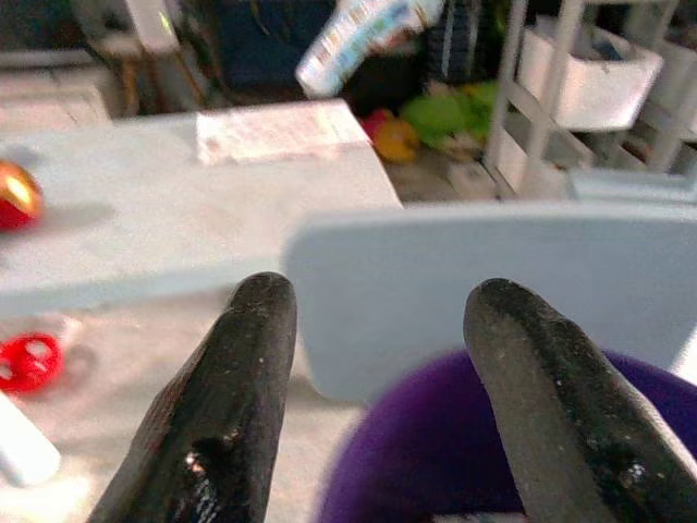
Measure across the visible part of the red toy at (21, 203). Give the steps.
Real span ≈ 7.9 cm
Endpoints: (21, 167), (21, 226)
Apparent span = 226 - 167 = 59 px
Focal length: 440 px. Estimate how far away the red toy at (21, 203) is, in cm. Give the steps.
Depth = focal length * real span / apparent span = 440 * 7.9 / 59 = 58.9 cm
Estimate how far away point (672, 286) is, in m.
0.37
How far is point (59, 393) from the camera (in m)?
0.94
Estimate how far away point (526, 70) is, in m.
1.24
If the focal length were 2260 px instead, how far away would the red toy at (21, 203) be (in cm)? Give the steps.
Depth = focal length * real span / apparent span = 2260 * 7.9 / 59 = 302.6 cm
